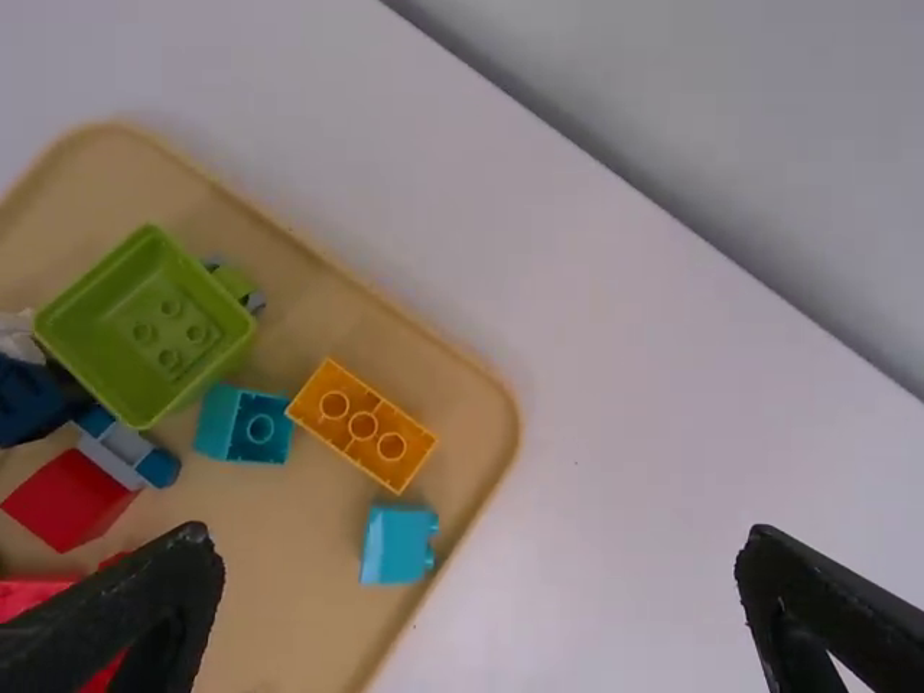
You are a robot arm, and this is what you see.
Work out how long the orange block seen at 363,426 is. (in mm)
65 millimeters.
